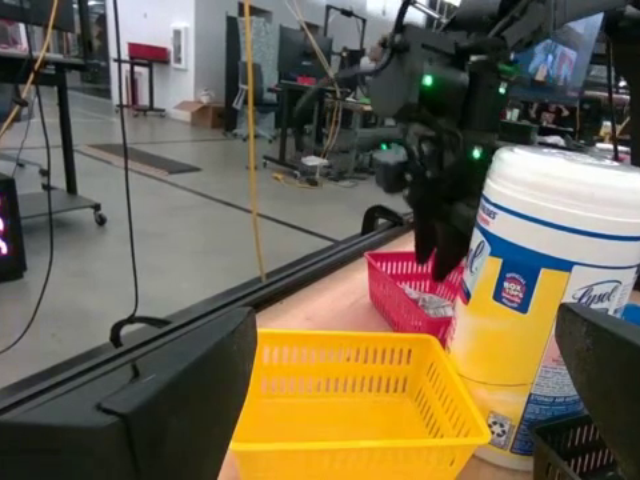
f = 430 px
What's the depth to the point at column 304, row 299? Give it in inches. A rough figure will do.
Seen from the camera, the point at column 304, row 299 lies at a depth of 20 in.
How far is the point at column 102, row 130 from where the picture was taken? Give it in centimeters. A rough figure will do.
In this image, the depth of the point at column 102, row 130 is roughly 421 cm.
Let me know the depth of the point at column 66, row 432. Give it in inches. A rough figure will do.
The point at column 66, row 432 lies at roughly 2 in from the camera.
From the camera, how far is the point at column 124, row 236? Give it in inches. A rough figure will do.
The point at column 124, row 236 lies at roughly 94 in from the camera.
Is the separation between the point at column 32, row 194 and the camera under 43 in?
nope
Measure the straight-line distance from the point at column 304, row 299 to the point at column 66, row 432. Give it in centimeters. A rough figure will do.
The distance from the point at column 304, row 299 to the point at column 66, row 432 is 45 cm.
